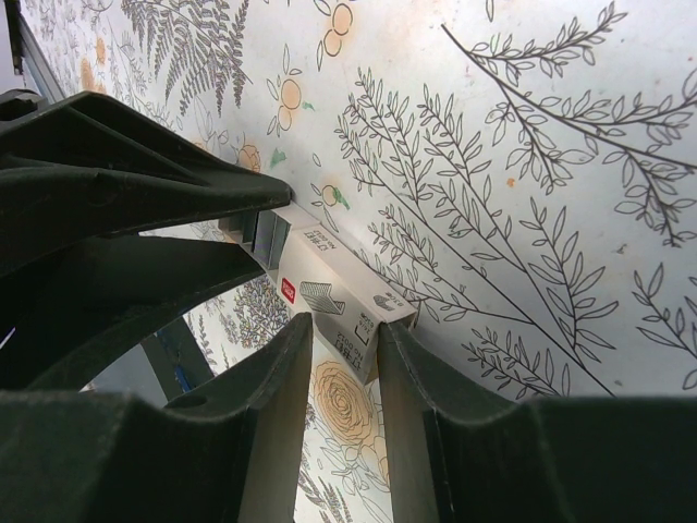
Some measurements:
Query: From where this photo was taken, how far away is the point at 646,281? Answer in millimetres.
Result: About 91 mm
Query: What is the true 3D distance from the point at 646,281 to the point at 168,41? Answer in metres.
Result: About 0.252 m
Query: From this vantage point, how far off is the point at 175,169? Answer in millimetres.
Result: About 147 mm
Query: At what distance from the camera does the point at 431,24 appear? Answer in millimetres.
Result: About 115 mm
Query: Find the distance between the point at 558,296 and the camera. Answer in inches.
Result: About 4.2 in
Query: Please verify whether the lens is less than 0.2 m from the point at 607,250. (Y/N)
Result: Y
